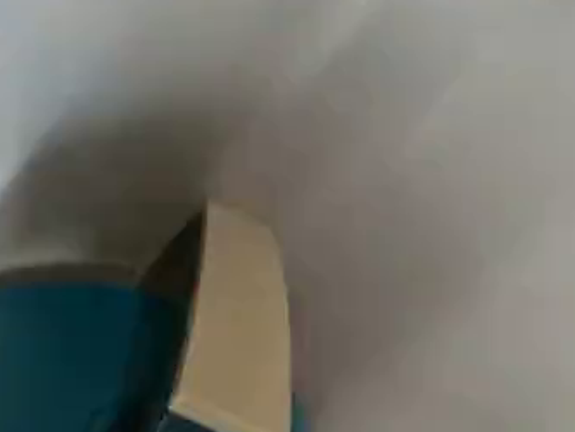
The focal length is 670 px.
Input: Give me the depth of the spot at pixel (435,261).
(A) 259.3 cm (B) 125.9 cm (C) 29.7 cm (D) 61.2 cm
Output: (C) 29.7 cm
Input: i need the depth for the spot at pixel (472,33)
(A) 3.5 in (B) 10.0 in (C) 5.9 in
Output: (B) 10.0 in
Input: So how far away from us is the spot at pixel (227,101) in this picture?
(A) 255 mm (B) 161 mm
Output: (A) 255 mm
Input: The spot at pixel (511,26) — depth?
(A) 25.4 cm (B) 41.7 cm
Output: (A) 25.4 cm
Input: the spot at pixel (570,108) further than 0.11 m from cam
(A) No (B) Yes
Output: (B) Yes
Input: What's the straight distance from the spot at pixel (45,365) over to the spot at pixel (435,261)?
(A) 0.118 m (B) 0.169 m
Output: (B) 0.169 m
